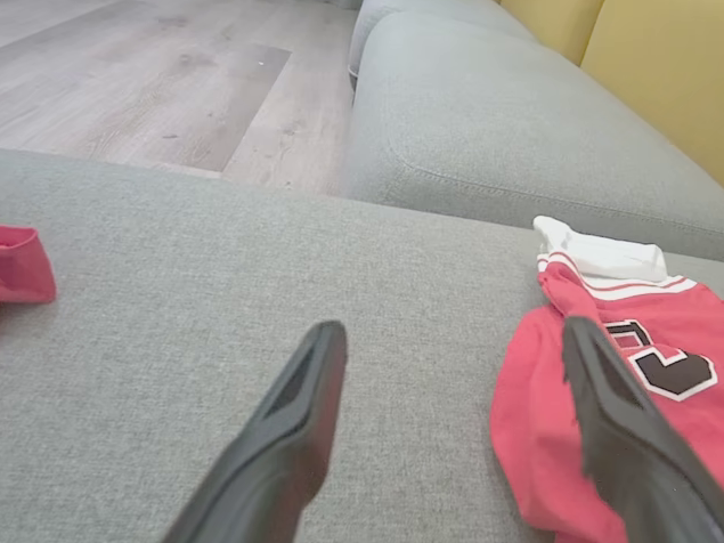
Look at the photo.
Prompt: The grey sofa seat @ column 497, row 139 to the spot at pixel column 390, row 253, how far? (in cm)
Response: 39.7 centimeters

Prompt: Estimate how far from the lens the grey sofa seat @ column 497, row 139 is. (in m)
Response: 0.707 meters

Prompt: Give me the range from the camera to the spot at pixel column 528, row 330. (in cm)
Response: 26.7 centimeters

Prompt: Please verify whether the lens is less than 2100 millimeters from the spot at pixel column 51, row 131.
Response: yes

